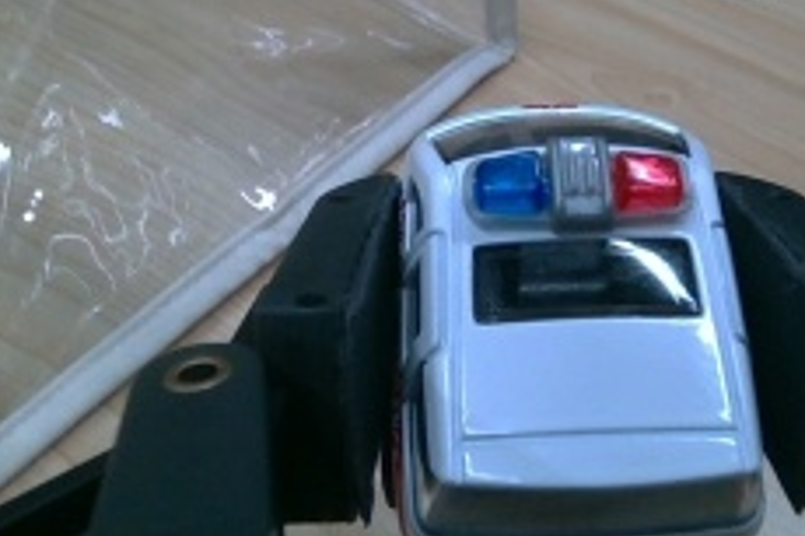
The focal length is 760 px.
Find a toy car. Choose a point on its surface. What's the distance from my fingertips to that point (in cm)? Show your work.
Where the fingertips would meet: pixel (552, 222), depth ~ 11.2 cm
Toy car: pixel (579, 464), depth ~ 6.9 cm
Forward = object depth - fingertip depth = 6.9 - 11.2 = -4.3 cm
Right of the fingertips ~ -0.1 cm
Down from the fingertips ~ 2.0 cm
Distance = sqrt(forward**2 + right**2 + down**2) = sqrt((-4.3)**2 + (-0.1)**2 + 2.0**2) = 4.7 cm
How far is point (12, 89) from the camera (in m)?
0.233
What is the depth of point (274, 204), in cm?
20.8
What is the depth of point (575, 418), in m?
0.072
